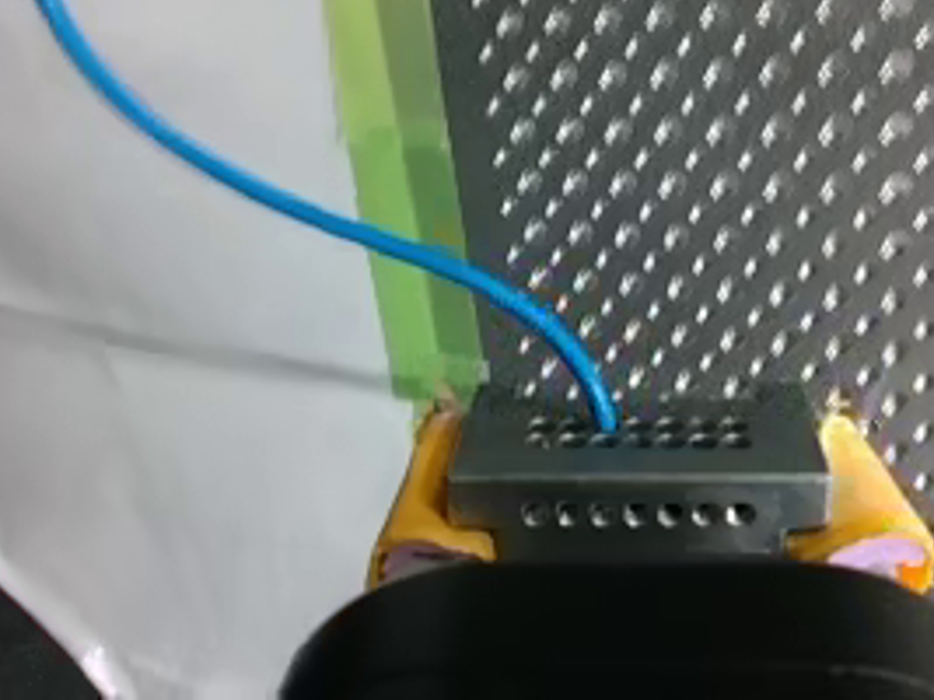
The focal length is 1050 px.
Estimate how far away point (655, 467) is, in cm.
10.8
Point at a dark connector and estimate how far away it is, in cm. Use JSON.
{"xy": [638, 453], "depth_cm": 11.1}
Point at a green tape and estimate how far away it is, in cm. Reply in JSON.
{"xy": [393, 124], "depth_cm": 42.5}
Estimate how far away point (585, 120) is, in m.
0.390
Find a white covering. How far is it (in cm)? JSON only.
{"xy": [103, 386], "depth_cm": 56.6}
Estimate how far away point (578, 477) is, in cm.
10.7
